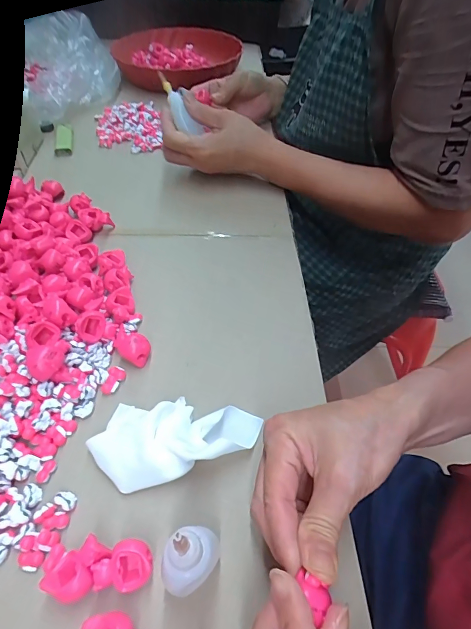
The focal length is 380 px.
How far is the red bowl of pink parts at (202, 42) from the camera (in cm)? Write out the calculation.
Edges: (117, 65), (242, 50)
Real span ~ 23.8 cm
Apparent span = sqrt((242 - 117)**2 + (65 - 50)**2) = 126 px
Depth = focal length * real span / apparent span = 380 * 23.8 / 126 = 71.8 cm
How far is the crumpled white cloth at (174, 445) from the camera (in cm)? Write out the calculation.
Edges: (97, 466), (260, 418)
Real span ~ 11.8 cm
Apparent span = sqrt((260 - 97)**2 + (466 - 418)**2) = 170 px
Depth = focal length * real span / apparent span = 380 * 11.8 / 170 = 26.4 cm
